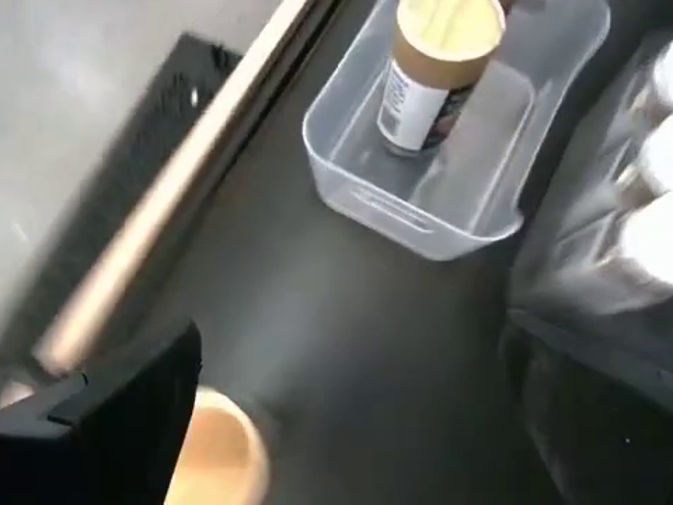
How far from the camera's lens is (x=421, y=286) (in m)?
0.332

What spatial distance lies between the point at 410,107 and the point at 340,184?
0.066m

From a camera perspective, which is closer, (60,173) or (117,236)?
(117,236)

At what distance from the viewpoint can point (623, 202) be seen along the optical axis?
258 mm

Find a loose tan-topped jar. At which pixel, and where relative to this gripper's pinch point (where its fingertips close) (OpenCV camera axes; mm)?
(223, 449), offset (-58, 75, 105)

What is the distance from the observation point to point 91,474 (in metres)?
0.058

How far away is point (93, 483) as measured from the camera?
0.059m

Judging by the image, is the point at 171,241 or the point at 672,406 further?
the point at 171,241

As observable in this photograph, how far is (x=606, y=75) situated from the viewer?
39.2 centimetres

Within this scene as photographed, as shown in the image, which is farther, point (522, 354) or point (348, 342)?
point (348, 342)

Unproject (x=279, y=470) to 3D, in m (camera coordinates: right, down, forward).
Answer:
(-0.037, 0.141, 0.290)

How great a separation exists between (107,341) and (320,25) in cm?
30.2

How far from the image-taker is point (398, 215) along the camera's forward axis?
27.9cm

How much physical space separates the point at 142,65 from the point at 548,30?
1236 millimetres

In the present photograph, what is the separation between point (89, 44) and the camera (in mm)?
1276

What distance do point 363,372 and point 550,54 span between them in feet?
0.878

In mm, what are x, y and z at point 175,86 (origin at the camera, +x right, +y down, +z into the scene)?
(-138, -142, 380)

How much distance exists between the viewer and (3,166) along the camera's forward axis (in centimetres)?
115.2
